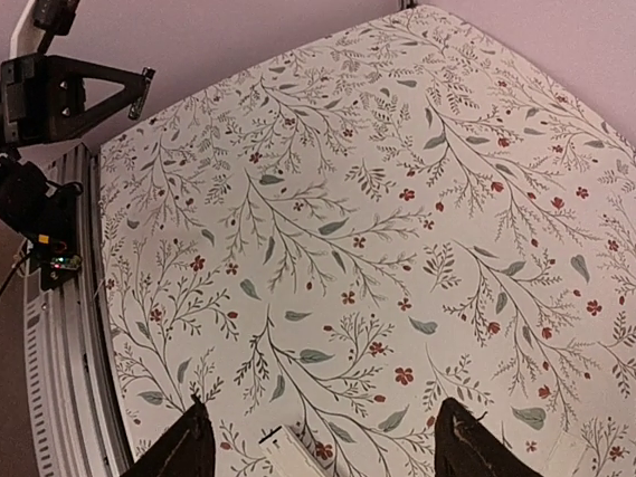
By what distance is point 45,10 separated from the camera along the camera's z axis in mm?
198

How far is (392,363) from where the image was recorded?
1.058 feet

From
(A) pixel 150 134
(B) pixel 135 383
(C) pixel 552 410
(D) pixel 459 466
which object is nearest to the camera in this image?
(D) pixel 459 466

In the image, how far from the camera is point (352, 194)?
1.407 feet

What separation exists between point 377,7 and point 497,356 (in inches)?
28.00

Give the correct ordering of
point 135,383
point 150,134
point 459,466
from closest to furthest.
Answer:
1. point 459,466
2. point 135,383
3. point 150,134

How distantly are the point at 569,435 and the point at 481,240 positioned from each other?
211 mm

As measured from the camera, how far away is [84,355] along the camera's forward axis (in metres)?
0.388

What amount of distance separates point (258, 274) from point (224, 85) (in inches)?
15.10

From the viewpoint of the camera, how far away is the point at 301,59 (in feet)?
1.982

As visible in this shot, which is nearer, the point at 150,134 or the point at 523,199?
the point at 523,199

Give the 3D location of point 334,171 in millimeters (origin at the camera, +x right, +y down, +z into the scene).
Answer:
(20, -80, 453)

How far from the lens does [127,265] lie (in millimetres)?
443

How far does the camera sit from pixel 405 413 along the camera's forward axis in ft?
0.973

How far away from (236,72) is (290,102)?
21.5 cm

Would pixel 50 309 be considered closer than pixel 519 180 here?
No

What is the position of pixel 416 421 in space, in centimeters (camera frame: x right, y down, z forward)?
(8.3, 15.6, 29.1)

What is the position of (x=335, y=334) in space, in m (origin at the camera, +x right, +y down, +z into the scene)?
(0.017, 0.089, 0.348)

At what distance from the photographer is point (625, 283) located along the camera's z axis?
302 mm

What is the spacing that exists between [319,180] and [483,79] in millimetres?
299

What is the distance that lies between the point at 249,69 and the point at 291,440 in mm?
582

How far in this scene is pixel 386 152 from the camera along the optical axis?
0.453 meters

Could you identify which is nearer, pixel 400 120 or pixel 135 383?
pixel 135 383
